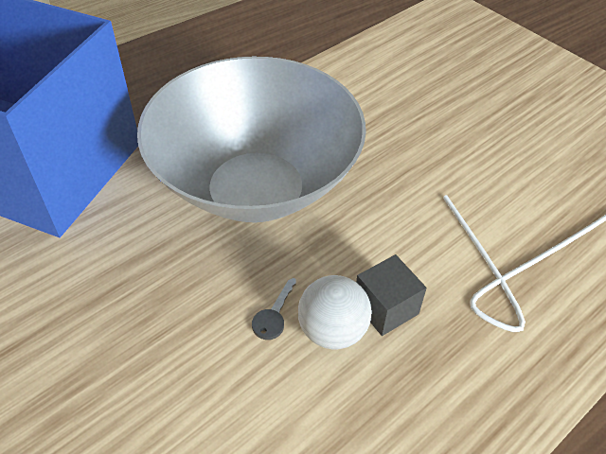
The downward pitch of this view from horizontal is 50°.
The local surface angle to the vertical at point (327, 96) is 28°.
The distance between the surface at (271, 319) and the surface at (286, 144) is 14.3 cm.
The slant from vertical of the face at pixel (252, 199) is 90°.
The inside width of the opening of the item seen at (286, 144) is 14.1 cm.
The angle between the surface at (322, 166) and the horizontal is 53°.
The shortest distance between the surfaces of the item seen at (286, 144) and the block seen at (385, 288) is 5.2 cm.
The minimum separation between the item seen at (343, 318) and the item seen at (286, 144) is 4.4 cm.
